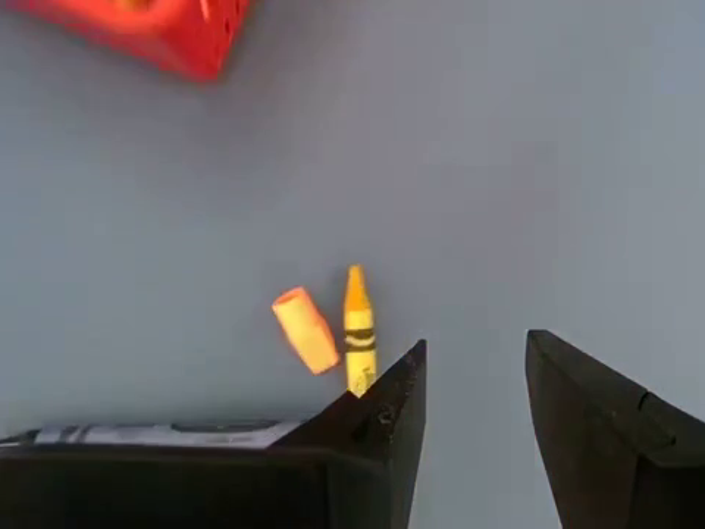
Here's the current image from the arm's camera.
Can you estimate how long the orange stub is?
1.0 inches
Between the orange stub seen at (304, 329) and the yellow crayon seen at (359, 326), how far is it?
0.6 inches
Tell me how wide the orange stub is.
0.5 inches
